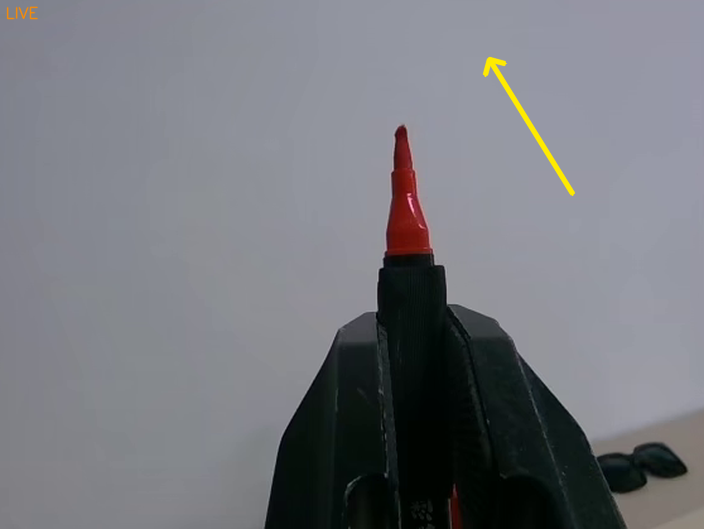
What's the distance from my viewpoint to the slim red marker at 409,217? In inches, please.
3.7
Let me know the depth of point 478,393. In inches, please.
2.6
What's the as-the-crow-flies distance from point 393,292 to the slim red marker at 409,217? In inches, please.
0.6
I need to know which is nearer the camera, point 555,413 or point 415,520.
point 555,413
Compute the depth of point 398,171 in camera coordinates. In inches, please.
4.0
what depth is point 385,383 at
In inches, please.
2.8
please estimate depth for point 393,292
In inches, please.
3.5
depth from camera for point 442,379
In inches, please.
3.4
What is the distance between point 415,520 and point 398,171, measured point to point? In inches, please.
2.6
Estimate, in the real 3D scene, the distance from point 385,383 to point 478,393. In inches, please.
0.5
